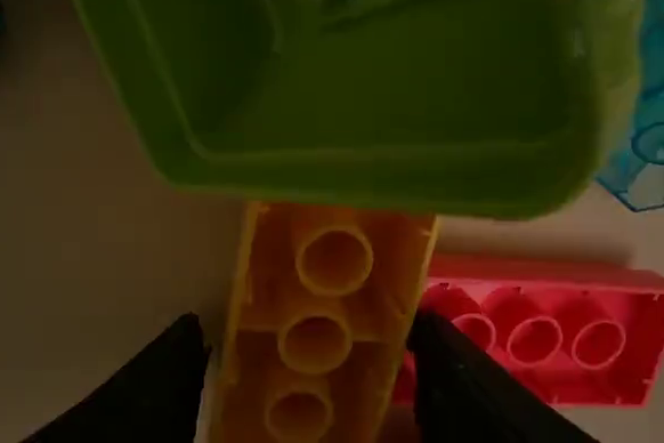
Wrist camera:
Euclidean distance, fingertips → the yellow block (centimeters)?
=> 1.5
